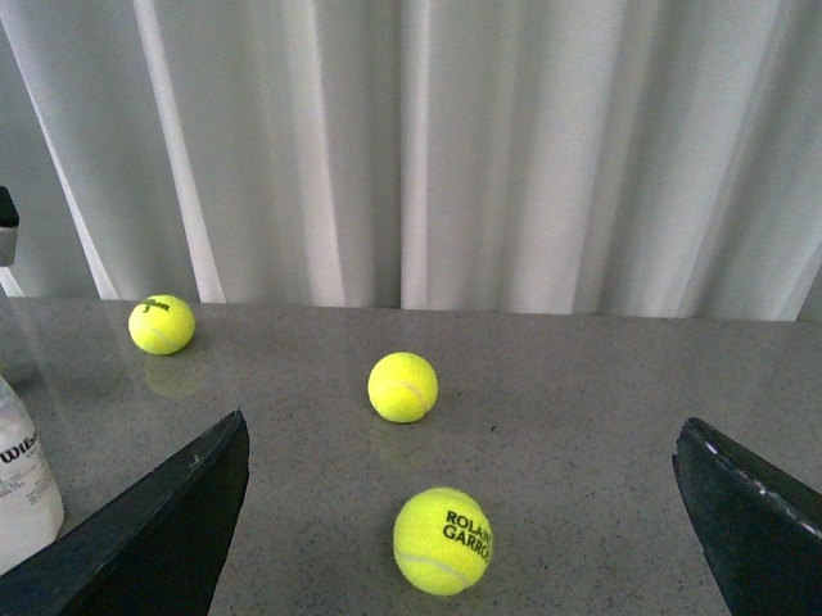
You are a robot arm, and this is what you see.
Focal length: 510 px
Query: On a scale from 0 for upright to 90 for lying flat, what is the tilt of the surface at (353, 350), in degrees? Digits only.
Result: 90
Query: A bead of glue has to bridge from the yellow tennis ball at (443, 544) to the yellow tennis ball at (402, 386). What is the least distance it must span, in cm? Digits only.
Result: 12.2
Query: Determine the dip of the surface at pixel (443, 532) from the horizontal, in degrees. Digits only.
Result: 25
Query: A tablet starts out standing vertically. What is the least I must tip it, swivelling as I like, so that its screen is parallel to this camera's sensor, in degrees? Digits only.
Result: 29
